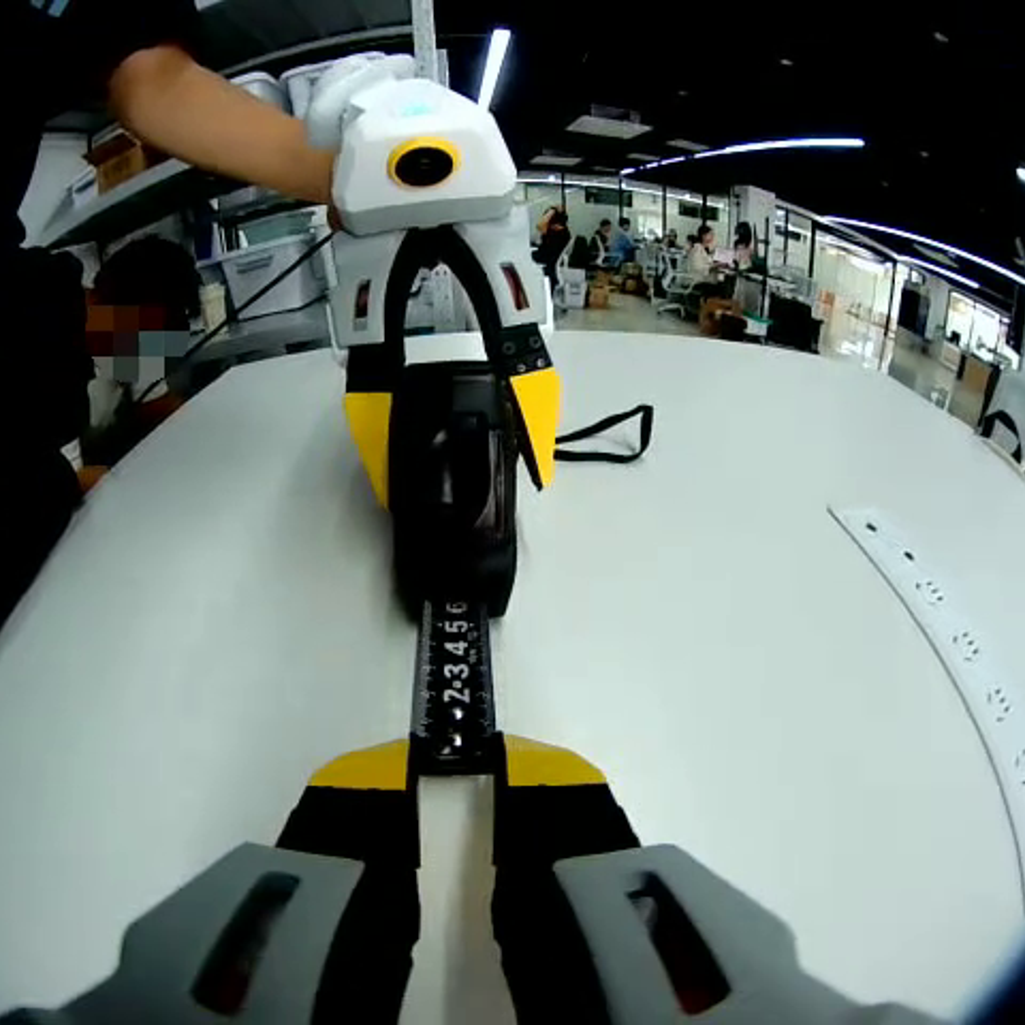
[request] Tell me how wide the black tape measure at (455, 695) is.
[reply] Roughly 0.9 in.
